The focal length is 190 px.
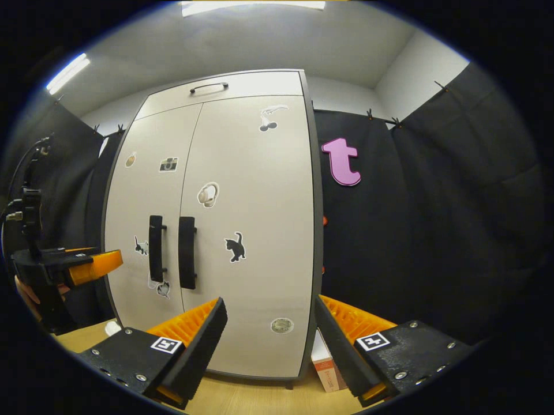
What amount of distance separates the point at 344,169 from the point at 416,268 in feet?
2.04

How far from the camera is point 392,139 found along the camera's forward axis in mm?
789

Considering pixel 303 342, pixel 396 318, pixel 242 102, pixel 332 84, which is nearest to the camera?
pixel 303 342

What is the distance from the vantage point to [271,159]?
0.34 m

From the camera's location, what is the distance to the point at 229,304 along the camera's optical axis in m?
0.30

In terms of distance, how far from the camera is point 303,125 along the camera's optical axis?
1.155 ft

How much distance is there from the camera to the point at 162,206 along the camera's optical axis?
33.3 centimetres

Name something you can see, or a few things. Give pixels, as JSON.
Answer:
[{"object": "wooden floor", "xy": [243, 397]}, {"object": "small carton", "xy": [327, 363]}]

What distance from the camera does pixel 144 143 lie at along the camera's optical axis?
364mm

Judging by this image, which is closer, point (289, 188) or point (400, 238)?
point (289, 188)

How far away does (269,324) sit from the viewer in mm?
287

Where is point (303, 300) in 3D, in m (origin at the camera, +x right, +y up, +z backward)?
(0.050, -0.191, -0.295)

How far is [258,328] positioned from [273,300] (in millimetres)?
82

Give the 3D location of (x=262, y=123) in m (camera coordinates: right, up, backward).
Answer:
(-0.029, 0.206, -0.357)

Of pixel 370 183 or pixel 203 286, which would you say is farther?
pixel 370 183

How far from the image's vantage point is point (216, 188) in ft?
1.10

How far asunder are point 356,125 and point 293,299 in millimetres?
975

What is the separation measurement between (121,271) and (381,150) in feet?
3.81
